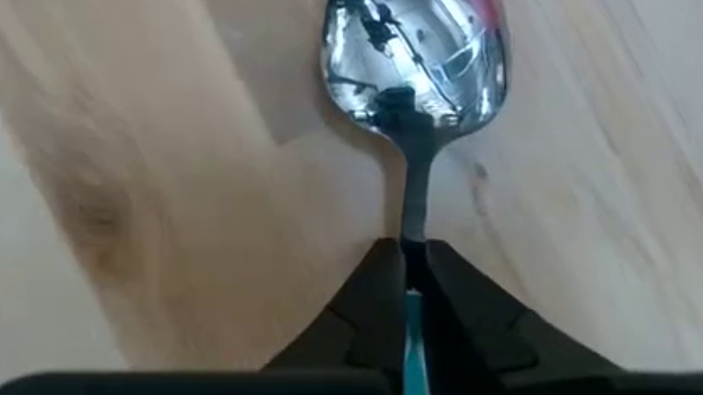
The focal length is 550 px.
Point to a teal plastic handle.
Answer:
(414, 382)

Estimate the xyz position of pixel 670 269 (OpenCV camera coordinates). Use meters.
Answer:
(0.068, 0.015, 0.116)

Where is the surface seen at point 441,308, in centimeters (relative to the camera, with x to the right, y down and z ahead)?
(1.3, 1.6, 8.1)

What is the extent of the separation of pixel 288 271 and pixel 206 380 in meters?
0.067

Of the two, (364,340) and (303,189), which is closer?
(364,340)

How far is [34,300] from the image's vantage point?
0.097 meters

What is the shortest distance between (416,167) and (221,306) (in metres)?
0.045

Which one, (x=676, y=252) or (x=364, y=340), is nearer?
(x=364, y=340)

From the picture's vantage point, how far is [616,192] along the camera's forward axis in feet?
0.376

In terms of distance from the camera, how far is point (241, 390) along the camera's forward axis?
3.6 centimetres

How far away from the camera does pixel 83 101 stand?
0.098 m

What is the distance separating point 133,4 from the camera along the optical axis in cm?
9.9

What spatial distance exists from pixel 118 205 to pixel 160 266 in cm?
1.3

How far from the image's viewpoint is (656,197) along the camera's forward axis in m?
0.116

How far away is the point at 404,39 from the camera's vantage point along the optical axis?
10.0 centimetres

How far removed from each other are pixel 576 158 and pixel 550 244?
0.019m

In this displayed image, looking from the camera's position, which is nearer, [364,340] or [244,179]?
[364,340]

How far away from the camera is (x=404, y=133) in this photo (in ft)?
0.338
